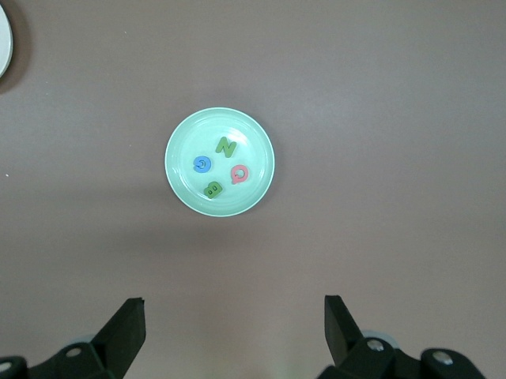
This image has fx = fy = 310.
end effector to the light green plate seen at (220, 153) axial (inches): 16.5
required vertical fingertip shift to the light green plate seen at (220, 153), wrist frame (inches): 3.2 up
the light green plate seen at (220, 153) lateral displacement from the jaws (inches): 2.0 to the left
